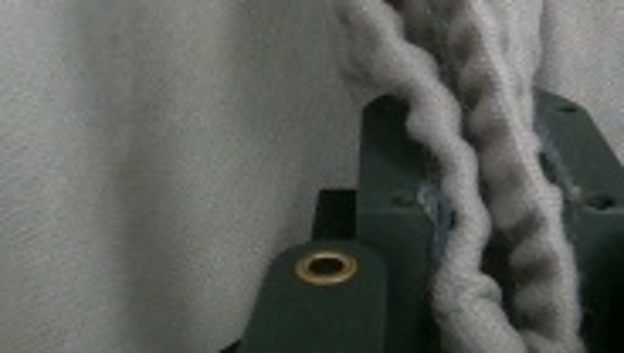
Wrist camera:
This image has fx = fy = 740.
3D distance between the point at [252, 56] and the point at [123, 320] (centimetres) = 3.6
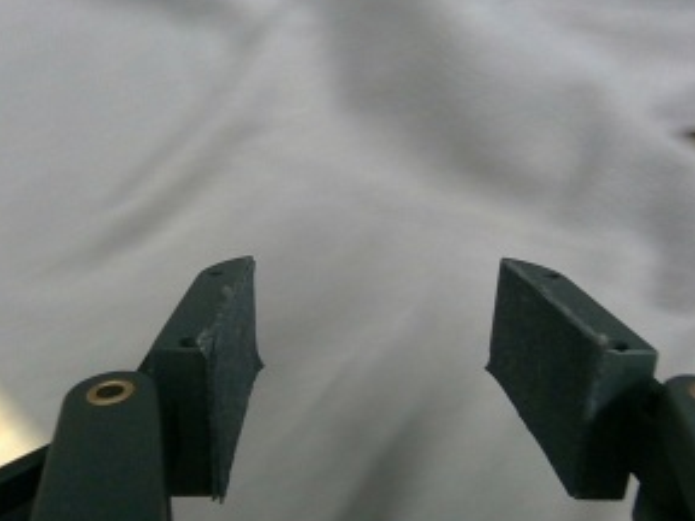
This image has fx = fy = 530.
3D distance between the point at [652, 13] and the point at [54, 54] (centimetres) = 23.4
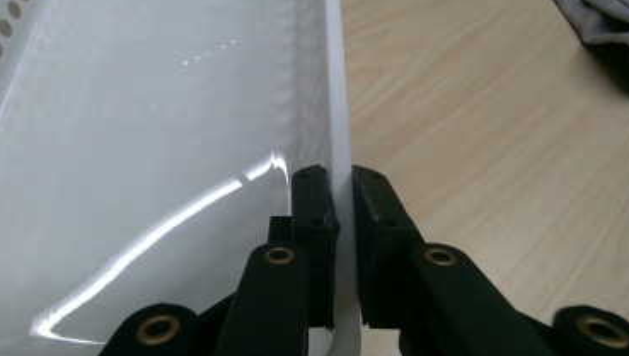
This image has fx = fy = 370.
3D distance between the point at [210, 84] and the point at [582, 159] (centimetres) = 22.3
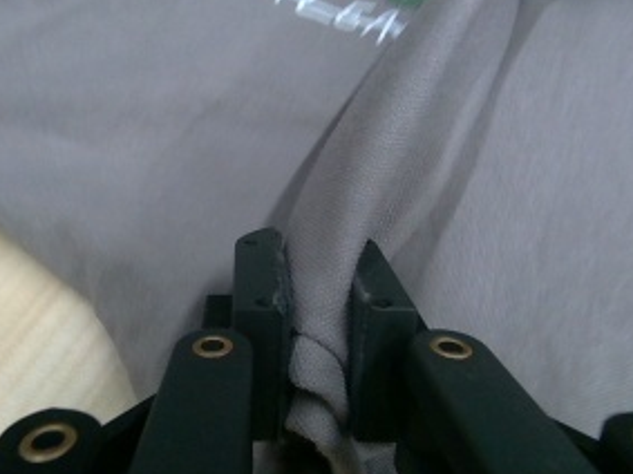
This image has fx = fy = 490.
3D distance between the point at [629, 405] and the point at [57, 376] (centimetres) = 13.7
